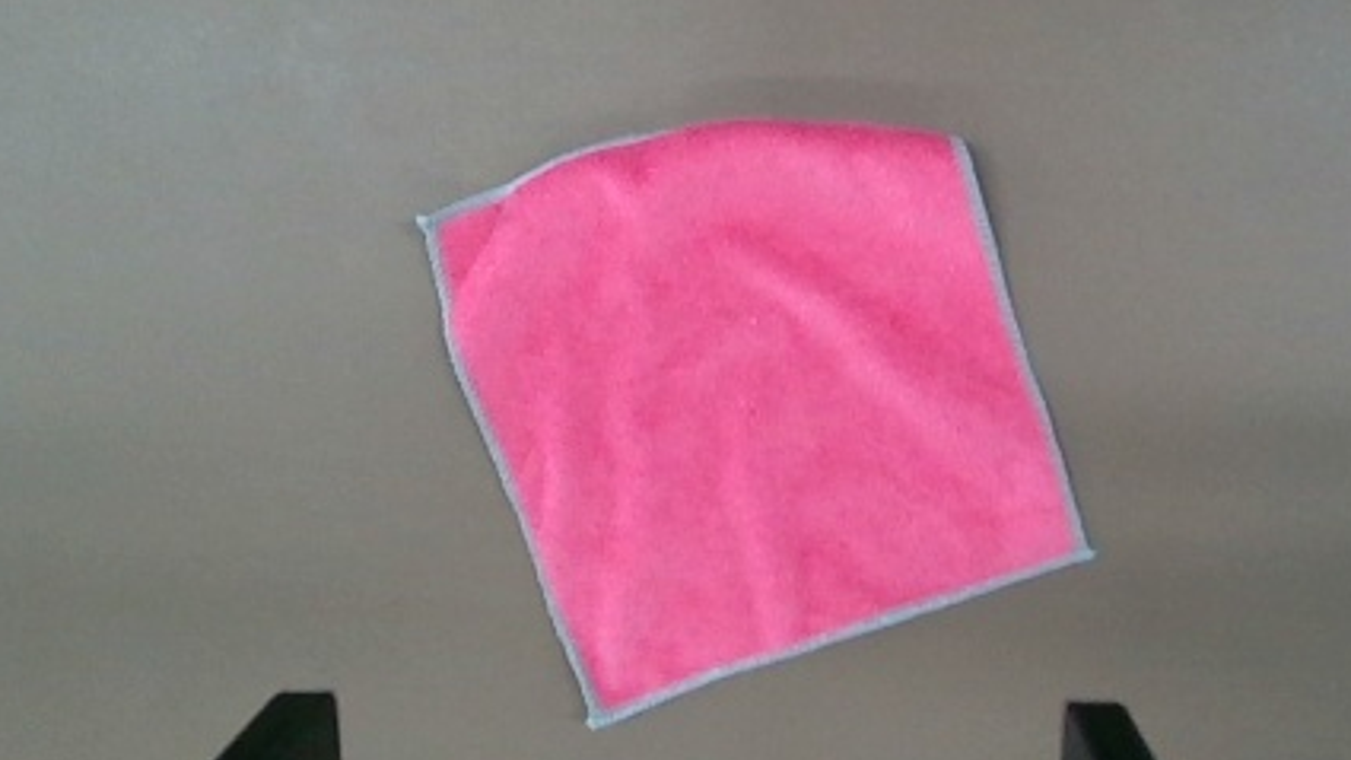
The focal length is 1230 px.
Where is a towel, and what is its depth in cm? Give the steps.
Location: (739, 354)
Opposite edges: (499, 469), (1007, 294)
Span in pixels = sqrt((1007 - 499)^2 + (469 - 294)^2) = 537 px
Real span ≈ 23.1 cm
Depth = focal length * real span / span in pixels = 1230 * 23.1 / 537 = 52.9 cm
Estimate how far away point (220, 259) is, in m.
0.535
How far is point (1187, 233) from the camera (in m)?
0.521
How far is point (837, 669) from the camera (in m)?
0.534
